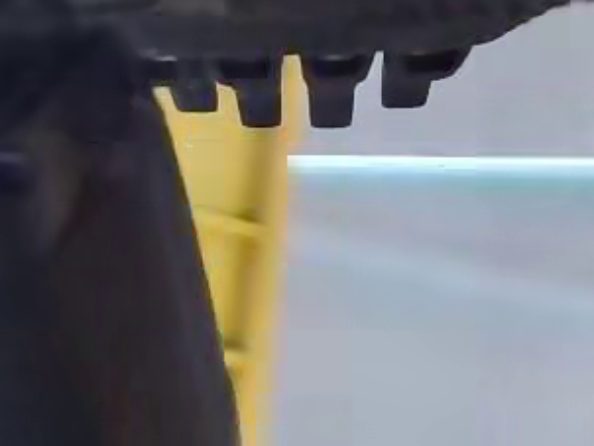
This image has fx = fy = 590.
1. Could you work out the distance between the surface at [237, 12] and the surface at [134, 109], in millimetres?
17 millimetres
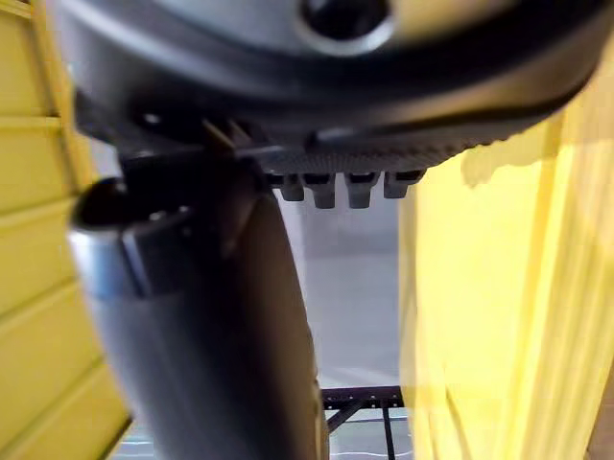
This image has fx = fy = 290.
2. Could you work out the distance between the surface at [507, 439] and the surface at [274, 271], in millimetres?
136 millimetres
